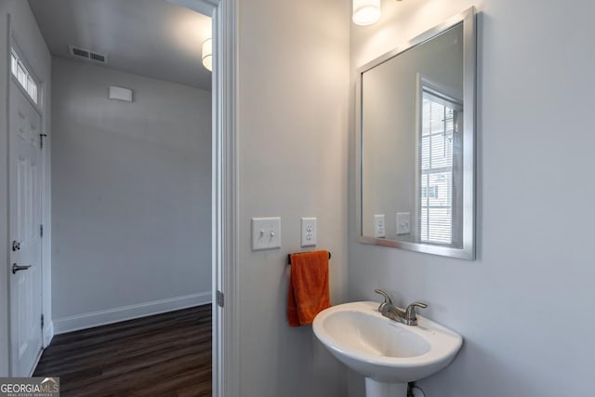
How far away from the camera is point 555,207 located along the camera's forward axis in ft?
2.63

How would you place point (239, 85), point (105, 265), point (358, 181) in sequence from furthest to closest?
point (105, 265)
point (358, 181)
point (239, 85)

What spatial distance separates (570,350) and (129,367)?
8.78 feet

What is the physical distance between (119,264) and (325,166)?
2.73 metres

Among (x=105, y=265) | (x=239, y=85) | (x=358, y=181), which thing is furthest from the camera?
(x=105, y=265)

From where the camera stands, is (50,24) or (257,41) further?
(50,24)

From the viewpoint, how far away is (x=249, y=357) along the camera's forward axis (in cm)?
120

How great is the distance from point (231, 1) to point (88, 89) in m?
2.50

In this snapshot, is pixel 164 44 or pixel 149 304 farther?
pixel 149 304

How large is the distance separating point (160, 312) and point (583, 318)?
140 inches

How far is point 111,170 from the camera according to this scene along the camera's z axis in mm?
2961

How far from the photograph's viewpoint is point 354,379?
144 cm

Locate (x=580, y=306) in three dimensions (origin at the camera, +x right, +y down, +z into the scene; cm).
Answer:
(76, 29, 75)

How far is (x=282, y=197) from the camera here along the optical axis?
1.30m

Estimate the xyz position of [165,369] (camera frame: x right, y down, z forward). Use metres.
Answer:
(-1.02, 1.33, 2.18)

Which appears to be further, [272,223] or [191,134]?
[191,134]

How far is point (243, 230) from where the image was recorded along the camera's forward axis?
3.90ft

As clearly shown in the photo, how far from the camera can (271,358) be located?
1.26 metres

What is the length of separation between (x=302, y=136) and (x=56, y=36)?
2513mm

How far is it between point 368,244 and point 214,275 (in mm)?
750

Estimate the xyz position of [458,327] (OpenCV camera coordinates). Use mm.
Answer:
(592, 474, 1026)

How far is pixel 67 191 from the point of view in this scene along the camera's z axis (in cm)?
274

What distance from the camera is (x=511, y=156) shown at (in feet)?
2.93
